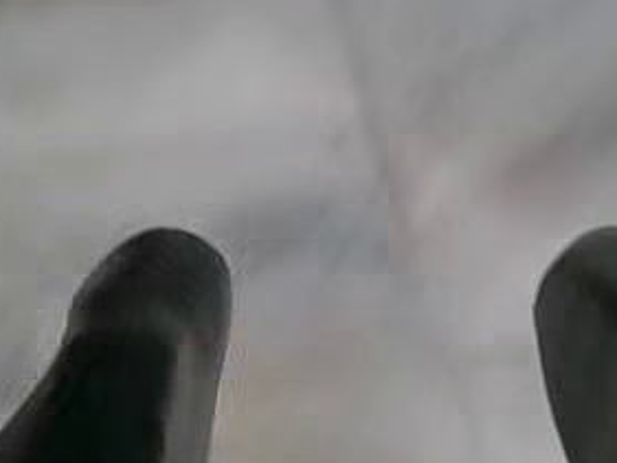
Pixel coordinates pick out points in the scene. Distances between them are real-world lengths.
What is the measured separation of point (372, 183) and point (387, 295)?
0.251 feet

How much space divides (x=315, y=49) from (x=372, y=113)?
5.9 centimetres

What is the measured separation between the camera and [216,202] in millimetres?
604

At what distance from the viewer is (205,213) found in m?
0.60

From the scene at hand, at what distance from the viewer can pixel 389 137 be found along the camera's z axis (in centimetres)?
60.5

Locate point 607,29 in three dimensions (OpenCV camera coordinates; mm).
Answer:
(214, -144, 633)

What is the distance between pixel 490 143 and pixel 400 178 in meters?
0.07

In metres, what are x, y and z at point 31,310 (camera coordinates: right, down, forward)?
(-0.187, 0.054, 0.604)

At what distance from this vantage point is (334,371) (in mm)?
593

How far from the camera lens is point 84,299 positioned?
0.09 meters

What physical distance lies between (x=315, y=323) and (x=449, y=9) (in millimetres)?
234

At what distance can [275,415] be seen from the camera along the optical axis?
0.59m

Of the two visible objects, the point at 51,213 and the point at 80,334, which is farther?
the point at 51,213

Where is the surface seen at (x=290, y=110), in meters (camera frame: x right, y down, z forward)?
(-0.011, -0.082, 0.607)

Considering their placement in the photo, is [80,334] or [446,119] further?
[446,119]

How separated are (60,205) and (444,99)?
27.2 cm

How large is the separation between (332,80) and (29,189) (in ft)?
0.72

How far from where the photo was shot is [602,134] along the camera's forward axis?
631 millimetres

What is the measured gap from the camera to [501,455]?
586 millimetres

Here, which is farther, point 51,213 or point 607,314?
point 51,213

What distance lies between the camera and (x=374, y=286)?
59.7 cm
